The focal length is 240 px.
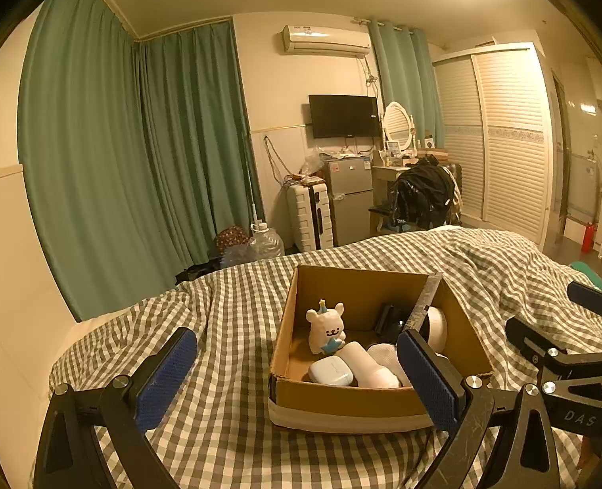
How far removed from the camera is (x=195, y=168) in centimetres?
202.7

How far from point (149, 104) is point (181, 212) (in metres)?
1.098

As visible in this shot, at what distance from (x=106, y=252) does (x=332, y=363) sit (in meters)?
1.163

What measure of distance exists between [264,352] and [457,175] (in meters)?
2.770

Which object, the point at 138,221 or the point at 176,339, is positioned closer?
the point at 176,339

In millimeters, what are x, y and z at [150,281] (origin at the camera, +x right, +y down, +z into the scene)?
(-948, 218, 1314)

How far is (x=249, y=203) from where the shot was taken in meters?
2.309

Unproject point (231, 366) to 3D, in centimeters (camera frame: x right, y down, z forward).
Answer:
(-9.9, 17.2, 30.6)

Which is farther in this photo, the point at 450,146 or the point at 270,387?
the point at 450,146

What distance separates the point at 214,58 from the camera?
1694 mm

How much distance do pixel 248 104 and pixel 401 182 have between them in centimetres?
152.5

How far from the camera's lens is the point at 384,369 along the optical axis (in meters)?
0.246

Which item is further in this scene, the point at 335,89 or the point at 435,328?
the point at 335,89

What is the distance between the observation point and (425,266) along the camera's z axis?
1.600ft

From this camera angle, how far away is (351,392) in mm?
160

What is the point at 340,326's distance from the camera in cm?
30.9

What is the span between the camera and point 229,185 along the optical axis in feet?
7.302
